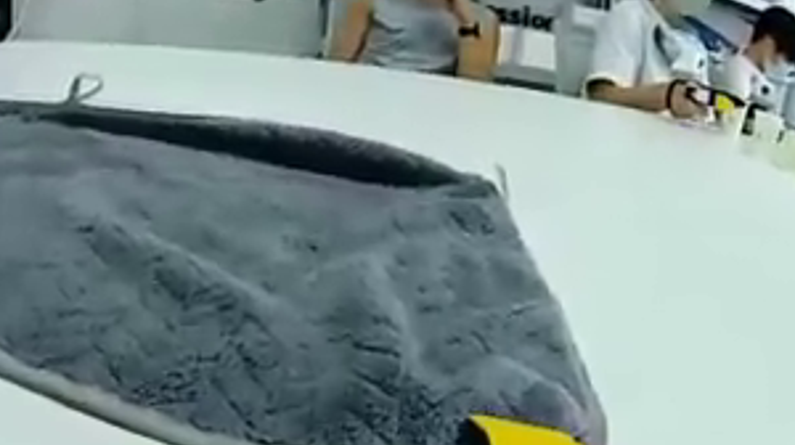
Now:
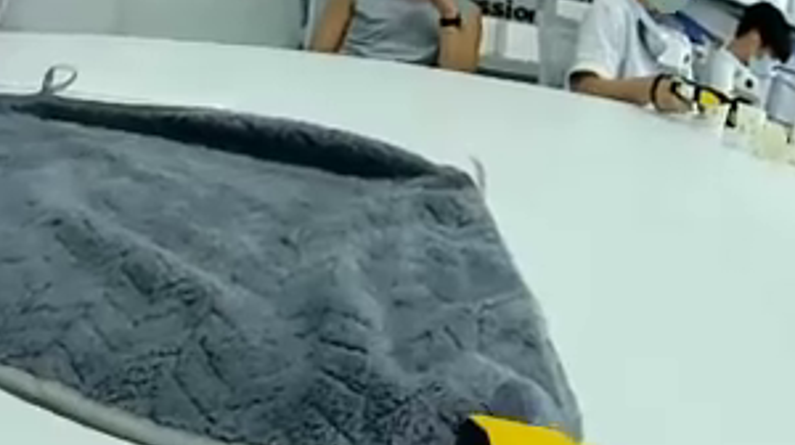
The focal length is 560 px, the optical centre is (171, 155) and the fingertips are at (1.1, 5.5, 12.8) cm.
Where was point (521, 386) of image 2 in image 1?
[548, 390]
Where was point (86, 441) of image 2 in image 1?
[121, 443]
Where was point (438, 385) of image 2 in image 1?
[469, 388]
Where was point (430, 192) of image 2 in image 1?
[455, 200]
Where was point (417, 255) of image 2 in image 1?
[443, 262]
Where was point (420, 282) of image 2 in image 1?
[447, 288]
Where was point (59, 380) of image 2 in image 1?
[97, 384]
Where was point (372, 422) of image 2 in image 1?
[407, 424]
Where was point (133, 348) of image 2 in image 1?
[170, 353]
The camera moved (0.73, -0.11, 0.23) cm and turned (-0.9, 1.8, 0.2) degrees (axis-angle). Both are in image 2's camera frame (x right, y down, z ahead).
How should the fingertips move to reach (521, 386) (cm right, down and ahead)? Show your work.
Match in image 1: (548, 390)
Lens distortion: too large to triangulate
Estimated depth ≈ 16.3 cm
Right of the camera ≈ 12.8 cm
Down from the camera ≈ 8.5 cm
Offset = (right, down, depth) - fingertips = (12.8, 8.5, 16.3) - (1.1, 5.5, 12.8) = (11.7, 3.0, 3.5) cm
Between the fingers? no
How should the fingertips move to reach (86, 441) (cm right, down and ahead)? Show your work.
Match in image 1: (121, 443)
Lens distortion: too large to triangulate
Estimated depth ≈ 16.4 cm
Right of the camera ≈ -2.8 cm
Down from the camera ≈ 9.3 cm
Offset = (right, down, depth) - fingertips = (-2.8, 9.3, 16.4) - (1.1, 5.5, 12.8) = (-3.9, 3.8, 3.6) cm
Between the fingers? no
